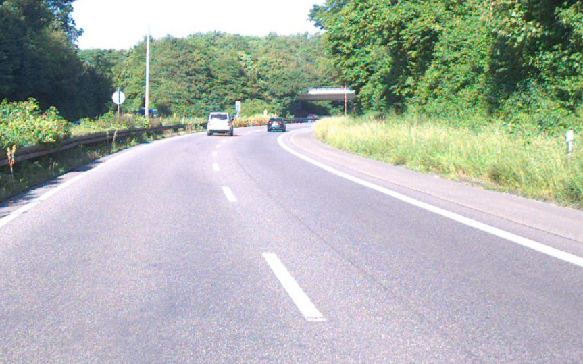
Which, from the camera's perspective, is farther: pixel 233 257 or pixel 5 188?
pixel 5 188

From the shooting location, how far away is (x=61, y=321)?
324 inches

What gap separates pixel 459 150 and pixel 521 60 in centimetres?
610

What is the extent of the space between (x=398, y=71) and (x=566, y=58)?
33169mm

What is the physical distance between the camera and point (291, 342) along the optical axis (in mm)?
7776

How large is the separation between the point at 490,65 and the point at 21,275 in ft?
120

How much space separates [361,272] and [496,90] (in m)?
31.6

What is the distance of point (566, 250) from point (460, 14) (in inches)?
1674

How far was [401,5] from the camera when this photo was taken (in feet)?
186

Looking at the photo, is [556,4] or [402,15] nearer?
[556,4]

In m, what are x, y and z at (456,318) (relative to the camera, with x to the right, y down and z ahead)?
(1.30, 1.03, 8.91)

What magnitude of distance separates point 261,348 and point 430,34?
164 ft

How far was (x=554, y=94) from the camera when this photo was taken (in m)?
35.4

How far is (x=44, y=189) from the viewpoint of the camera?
2226 cm

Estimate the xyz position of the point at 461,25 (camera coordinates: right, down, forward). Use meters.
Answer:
(7.69, -6.82, 50.12)

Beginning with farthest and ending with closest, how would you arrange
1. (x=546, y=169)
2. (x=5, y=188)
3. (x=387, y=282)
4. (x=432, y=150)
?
(x=432, y=150) > (x=546, y=169) > (x=5, y=188) > (x=387, y=282)

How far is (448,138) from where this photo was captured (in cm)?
3595

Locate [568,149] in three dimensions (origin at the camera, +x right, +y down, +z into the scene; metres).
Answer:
(5.88, -0.67, 23.79)

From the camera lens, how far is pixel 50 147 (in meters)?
28.0

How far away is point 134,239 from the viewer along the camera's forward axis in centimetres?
1382

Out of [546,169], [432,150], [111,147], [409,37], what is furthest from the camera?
[409,37]

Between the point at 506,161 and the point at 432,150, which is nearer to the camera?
the point at 506,161

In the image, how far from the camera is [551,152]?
23774 millimetres
